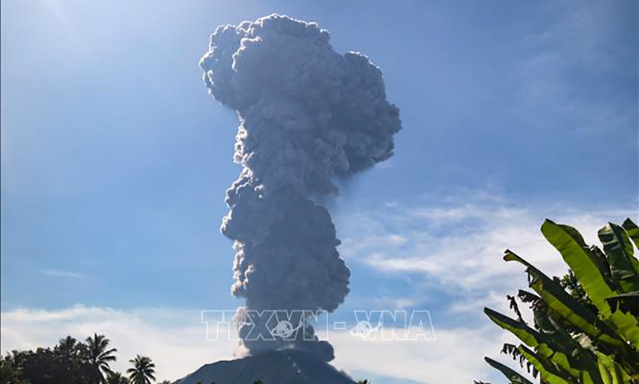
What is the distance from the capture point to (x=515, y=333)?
30.4 ft

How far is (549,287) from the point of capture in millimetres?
8656

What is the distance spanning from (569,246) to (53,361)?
58.6 metres

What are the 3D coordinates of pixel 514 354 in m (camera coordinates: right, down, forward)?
(3.87, 3.22, 11.24)

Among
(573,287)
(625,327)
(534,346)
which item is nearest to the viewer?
(625,327)

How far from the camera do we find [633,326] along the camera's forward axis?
7555 mm

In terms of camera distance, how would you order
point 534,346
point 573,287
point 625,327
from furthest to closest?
point 573,287 > point 534,346 > point 625,327

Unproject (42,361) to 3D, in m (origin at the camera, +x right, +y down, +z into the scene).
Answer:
(-26.85, 16.39, 55.03)

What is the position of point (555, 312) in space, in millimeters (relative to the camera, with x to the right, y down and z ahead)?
(3875, 1974, 9312)

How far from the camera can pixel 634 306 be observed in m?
7.12

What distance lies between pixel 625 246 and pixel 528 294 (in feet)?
10.2

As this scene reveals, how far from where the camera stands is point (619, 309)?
736 cm

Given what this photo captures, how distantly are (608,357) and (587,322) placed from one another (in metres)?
0.84

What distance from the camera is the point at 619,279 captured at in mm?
7789

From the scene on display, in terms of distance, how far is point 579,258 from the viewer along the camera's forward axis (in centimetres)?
779

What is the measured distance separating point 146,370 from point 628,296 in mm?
63896

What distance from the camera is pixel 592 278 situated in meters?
7.79

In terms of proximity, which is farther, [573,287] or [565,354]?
[573,287]

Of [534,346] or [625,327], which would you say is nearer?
[625,327]

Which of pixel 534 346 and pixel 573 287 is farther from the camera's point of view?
pixel 573 287

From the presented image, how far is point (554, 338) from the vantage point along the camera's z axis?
861 cm

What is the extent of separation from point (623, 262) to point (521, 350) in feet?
7.92

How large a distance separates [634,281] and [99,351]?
6710cm
